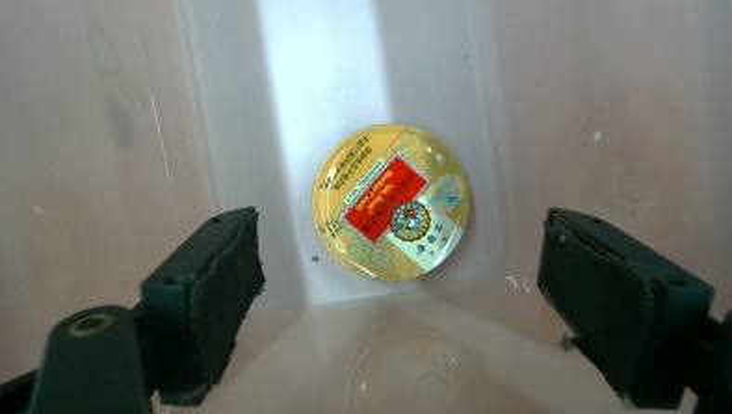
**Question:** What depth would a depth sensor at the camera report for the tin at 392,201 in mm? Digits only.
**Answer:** 177

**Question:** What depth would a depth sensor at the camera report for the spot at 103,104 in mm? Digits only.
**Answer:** 194

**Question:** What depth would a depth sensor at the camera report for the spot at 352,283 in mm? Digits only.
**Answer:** 203

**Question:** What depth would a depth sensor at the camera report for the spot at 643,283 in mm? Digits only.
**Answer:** 67

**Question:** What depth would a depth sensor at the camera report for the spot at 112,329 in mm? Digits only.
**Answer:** 61

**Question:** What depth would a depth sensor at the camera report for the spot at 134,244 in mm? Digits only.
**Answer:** 199

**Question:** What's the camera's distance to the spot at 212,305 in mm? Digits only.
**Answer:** 74

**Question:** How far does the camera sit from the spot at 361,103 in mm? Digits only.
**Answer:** 196

